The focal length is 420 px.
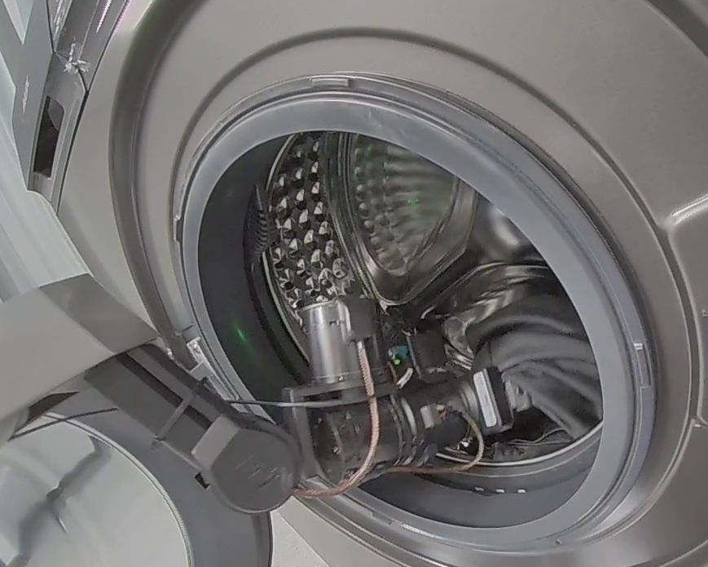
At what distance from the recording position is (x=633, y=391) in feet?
0.468

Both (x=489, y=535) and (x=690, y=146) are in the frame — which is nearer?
(x=690, y=146)

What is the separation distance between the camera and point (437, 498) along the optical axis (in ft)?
1.040

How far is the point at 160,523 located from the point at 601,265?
415 millimetres

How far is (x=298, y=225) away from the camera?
361 millimetres

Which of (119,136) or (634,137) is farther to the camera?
(119,136)

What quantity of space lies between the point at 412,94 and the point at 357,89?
0.080 feet

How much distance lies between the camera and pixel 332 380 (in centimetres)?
25.4

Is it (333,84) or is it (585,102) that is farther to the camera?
(333,84)

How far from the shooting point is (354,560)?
1.401ft

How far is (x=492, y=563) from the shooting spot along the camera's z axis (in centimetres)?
26.9

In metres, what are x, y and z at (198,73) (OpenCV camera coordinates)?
(-0.083, -0.112, 0.221)

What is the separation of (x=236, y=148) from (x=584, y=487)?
25.3 cm

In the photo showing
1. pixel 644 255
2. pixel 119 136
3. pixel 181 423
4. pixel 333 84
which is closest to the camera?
pixel 644 255

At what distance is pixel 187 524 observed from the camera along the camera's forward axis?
1.157 ft

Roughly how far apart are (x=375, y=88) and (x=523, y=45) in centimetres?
5.7

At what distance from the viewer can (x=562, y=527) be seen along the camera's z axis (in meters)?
0.202

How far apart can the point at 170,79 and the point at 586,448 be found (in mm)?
343

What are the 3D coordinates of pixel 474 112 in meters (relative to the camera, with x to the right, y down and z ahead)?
(0.040, -0.063, 0.149)

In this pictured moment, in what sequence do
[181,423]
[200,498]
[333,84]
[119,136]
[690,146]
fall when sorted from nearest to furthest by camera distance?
1. [690,146]
2. [333,84]
3. [181,423]
4. [119,136]
5. [200,498]

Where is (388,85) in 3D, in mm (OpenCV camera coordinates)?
(11, -75, 159)

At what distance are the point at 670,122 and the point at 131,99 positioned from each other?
0.281 metres

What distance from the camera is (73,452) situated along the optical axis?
1.074 ft
